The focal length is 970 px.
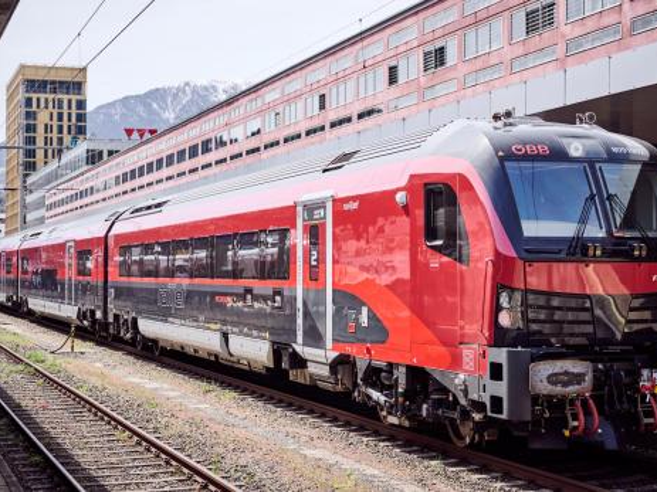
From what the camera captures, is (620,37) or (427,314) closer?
(427,314)

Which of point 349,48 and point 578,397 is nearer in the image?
point 578,397

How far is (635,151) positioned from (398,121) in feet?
33.3

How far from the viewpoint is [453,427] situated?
1131cm

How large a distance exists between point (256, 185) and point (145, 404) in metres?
4.10

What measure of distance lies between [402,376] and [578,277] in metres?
2.53

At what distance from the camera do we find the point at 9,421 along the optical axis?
14.9 metres

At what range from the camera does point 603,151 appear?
10.7 m

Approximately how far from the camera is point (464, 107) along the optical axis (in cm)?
1883

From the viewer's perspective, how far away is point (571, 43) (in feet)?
148

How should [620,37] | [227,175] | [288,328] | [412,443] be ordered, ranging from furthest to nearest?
1. [620,37]
2. [227,175]
3. [288,328]
4. [412,443]

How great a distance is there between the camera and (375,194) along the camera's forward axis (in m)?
12.0

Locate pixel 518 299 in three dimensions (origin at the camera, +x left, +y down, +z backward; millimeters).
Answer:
(-1907, 541, -9707)

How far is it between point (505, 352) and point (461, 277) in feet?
3.57

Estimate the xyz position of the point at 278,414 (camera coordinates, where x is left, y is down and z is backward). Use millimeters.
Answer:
(748, 2548, -14735)

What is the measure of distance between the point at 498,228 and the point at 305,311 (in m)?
4.72

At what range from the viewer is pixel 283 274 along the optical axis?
14.7 metres

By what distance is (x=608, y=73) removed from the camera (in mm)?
15332

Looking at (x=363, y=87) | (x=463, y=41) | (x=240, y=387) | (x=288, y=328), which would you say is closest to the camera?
(x=288, y=328)

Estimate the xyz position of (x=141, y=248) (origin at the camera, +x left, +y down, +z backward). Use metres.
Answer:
(4.33, 0.07, -22.72)

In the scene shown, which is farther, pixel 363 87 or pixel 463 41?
pixel 363 87

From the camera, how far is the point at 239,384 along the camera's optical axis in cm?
1778

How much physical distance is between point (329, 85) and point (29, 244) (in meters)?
32.8
